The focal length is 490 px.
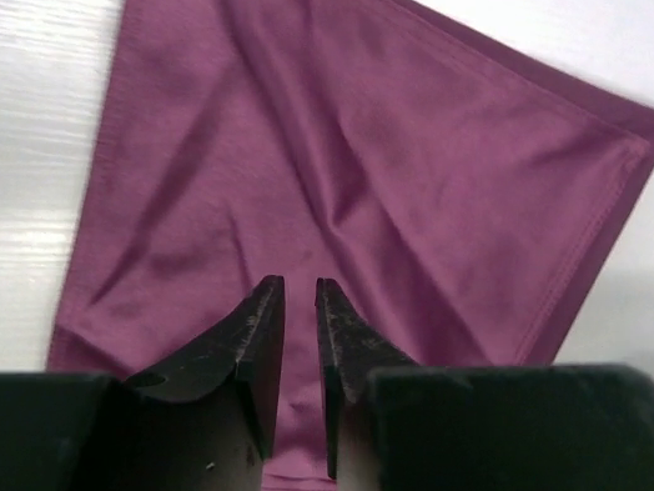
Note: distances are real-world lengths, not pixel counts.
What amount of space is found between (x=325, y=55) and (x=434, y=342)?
5.91 inches

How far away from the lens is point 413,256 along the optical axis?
236mm

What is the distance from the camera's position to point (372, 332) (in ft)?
0.32

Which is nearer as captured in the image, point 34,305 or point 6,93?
point 6,93

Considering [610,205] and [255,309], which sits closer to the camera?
[255,309]

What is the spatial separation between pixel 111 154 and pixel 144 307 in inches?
2.67

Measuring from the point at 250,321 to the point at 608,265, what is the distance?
0.23 m

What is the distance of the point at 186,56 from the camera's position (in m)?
0.18

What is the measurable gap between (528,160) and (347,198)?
0.293 ft

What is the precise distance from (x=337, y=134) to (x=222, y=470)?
0.17m

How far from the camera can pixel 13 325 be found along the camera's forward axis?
0.666 feet

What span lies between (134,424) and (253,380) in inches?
1.69

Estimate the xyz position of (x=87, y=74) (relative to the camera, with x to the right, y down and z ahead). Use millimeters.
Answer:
(-90, -64, 179)

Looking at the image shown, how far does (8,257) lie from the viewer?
0.19 meters

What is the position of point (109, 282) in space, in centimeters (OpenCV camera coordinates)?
(-9.3, 1.6, 20.7)

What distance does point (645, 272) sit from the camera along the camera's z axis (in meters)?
0.27

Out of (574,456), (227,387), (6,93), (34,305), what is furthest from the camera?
(34,305)

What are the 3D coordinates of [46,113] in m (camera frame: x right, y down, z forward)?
(-0.106, -0.050, 0.180)

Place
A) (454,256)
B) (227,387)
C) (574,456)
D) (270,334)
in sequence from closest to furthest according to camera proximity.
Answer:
(574,456) → (227,387) → (270,334) → (454,256)

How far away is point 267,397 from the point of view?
10.4cm

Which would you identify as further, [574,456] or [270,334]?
[270,334]

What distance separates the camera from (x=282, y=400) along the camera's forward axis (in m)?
0.25

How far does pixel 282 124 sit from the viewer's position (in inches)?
7.92
